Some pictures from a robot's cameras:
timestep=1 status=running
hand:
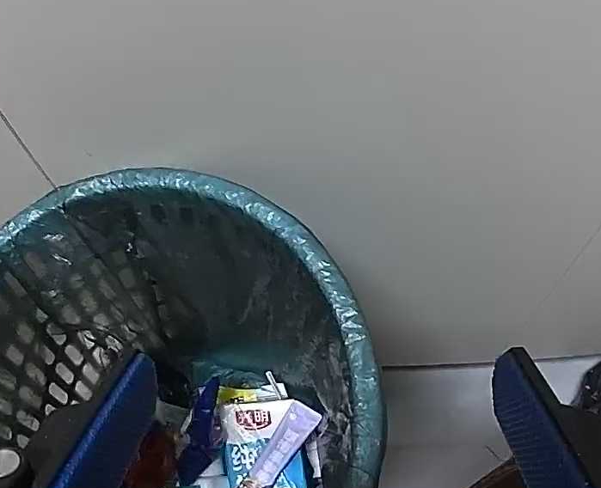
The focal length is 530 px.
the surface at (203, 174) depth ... 29.6 centimetres
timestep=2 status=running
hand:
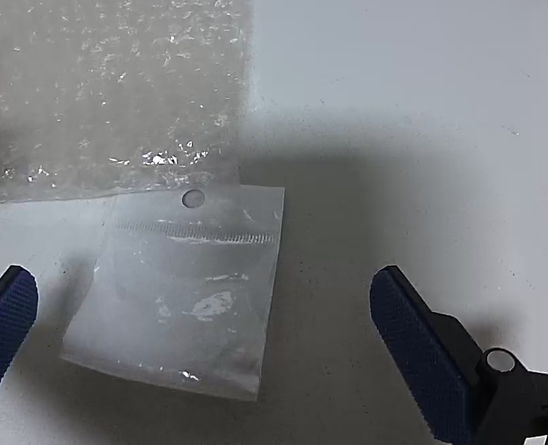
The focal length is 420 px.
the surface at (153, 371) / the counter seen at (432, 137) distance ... 13.4 centimetres
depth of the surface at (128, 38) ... 17.6 centimetres
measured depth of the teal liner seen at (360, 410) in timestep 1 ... 22.9 centimetres
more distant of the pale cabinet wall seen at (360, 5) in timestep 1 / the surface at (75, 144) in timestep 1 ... the surface at (75, 144) in timestep 1
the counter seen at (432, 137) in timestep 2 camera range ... 15.9 centimetres
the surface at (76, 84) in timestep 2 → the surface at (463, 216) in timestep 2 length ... 17.3 centimetres
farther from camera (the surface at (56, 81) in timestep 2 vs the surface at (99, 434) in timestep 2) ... the surface at (56, 81) in timestep 2
